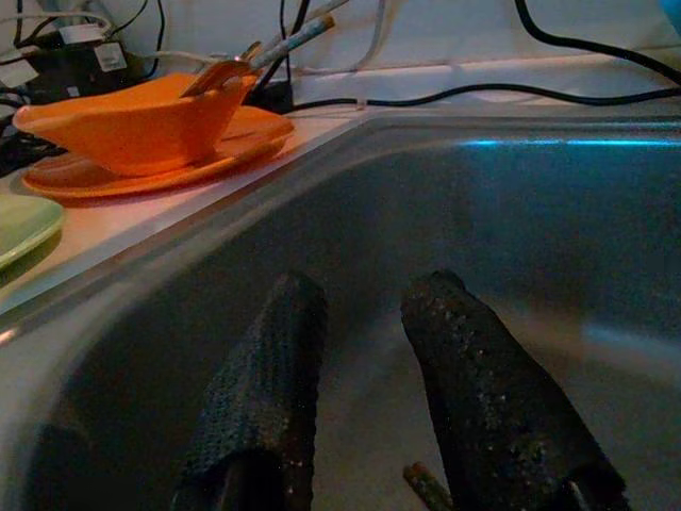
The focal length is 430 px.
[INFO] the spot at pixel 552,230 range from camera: 305 millimeters
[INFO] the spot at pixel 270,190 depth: 279 millimeters
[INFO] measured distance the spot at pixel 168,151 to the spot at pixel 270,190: 95 millimeters
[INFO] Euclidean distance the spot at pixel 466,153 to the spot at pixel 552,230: 83 millimeters
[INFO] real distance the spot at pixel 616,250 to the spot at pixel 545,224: 48 millimeters
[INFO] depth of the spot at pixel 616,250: 289 millimeters
